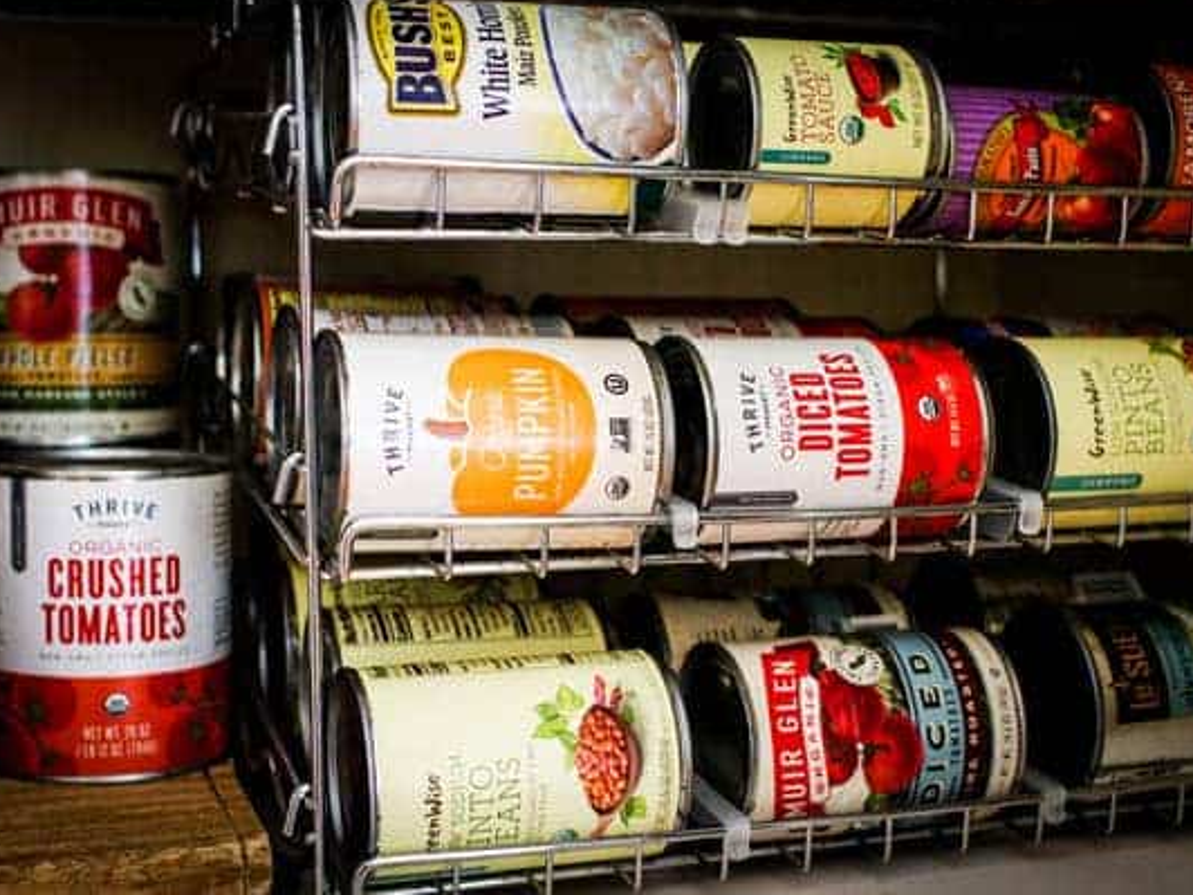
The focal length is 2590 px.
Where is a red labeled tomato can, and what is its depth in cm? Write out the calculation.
Location: (826, 429)
Edge pixels: (678, 422), (990, 438)
Span in the image = √((990 − 678)² + (438 − 422)²) = 312 px
Physical span ≈ 10.7 cm
Distance = focal length × physical span / span in the image = 2590 × 10.7 / 312 = 88.8 cm
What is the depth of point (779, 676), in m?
0.91
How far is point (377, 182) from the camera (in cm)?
84.6
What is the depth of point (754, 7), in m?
1.08
